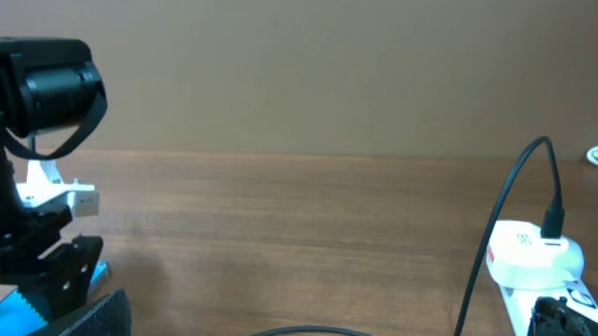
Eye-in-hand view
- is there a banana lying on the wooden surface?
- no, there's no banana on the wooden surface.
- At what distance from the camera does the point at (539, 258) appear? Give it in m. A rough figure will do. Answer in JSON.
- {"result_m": 0.31}
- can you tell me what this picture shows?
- a wooden surface against a plain wall, with black robot parts at the left edge and a black cable plugged into a white device on the right.
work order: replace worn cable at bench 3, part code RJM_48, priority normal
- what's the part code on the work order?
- the part code is RJM_48.
